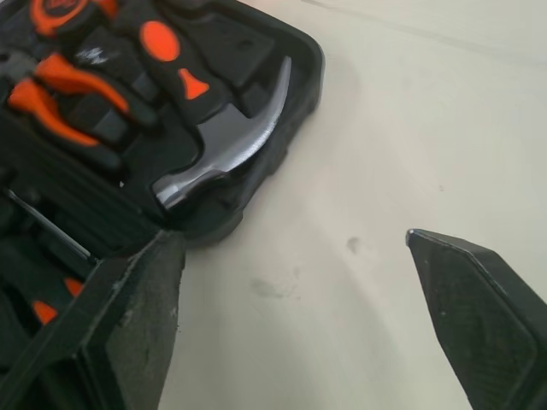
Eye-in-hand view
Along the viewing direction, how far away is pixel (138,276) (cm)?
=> 6.7
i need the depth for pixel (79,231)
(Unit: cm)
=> 17.1
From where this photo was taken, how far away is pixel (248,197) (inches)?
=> 7.0
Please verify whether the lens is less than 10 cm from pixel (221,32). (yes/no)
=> no
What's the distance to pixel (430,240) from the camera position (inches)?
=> 3.5
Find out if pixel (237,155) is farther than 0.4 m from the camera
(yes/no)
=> no
